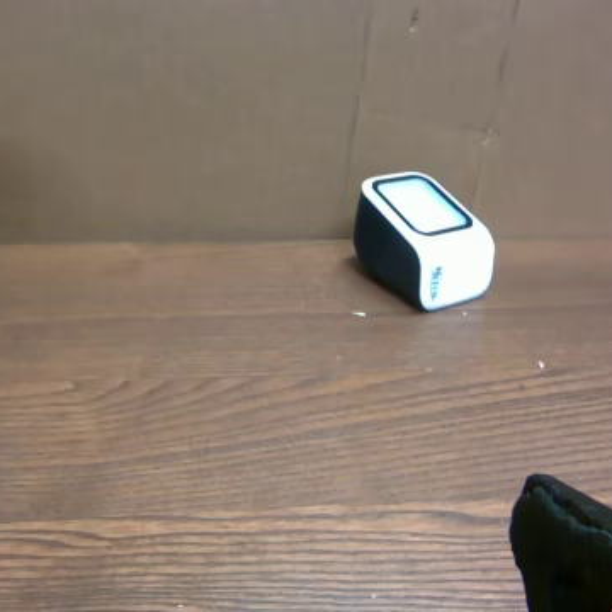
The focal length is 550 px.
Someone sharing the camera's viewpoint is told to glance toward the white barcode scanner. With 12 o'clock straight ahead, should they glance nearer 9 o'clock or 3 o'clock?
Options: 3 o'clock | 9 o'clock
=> 3 o'clock
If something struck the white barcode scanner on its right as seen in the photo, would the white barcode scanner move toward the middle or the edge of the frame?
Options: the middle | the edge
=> the middle
